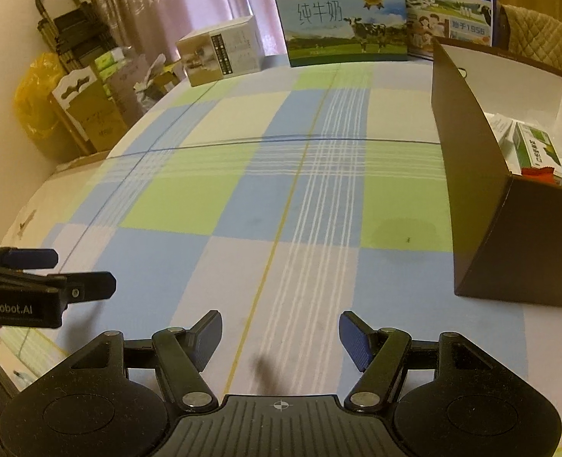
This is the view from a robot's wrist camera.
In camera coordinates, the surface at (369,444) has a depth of 41 millimeters.
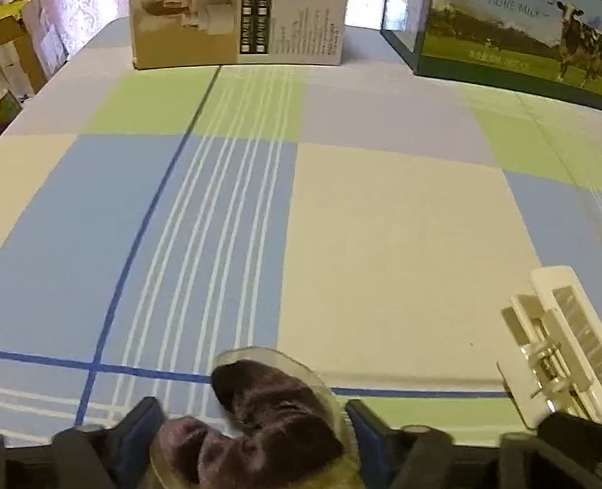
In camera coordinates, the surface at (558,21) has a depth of 375 millimeters.
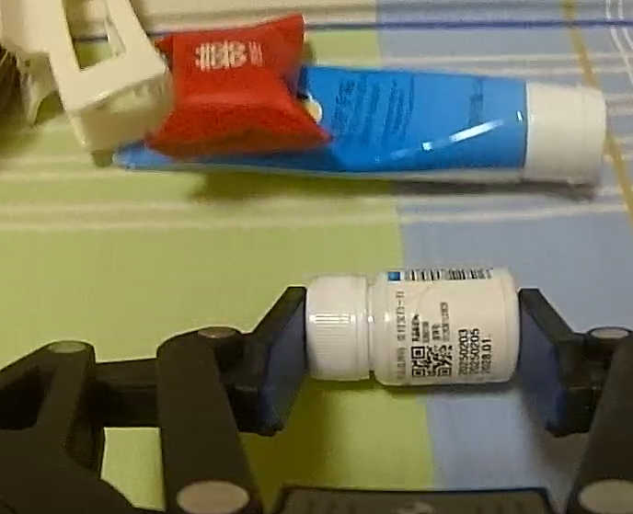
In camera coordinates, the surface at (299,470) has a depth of 162 millimeters.
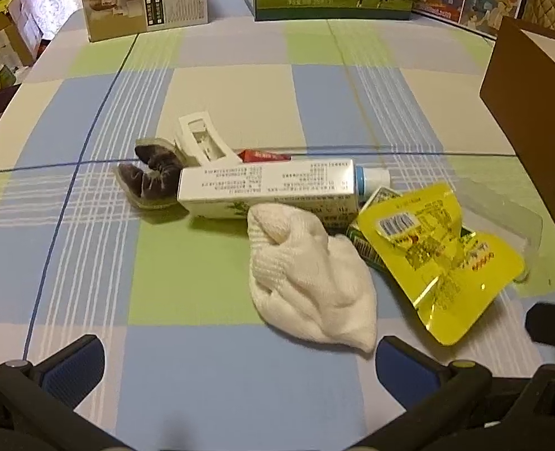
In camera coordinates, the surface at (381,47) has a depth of 557 millimeters.
